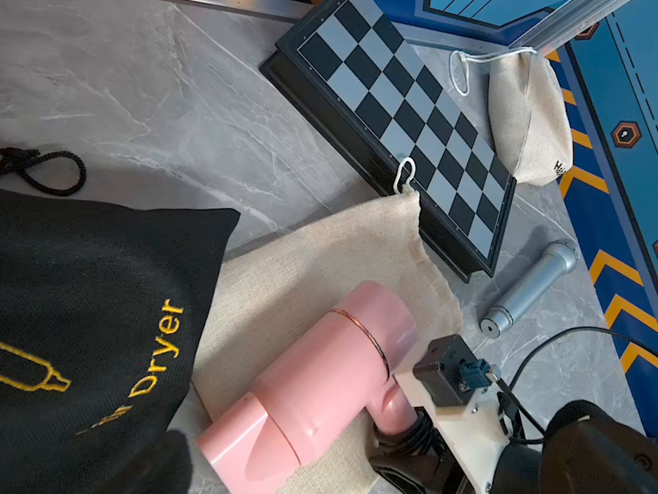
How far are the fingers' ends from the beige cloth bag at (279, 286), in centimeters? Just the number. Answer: 24.2
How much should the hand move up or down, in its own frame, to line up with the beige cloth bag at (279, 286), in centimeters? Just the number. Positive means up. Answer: -9.7
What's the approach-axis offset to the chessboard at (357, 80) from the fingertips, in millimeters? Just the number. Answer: 347
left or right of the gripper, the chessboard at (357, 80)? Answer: left
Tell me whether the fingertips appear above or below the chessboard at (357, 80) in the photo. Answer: below
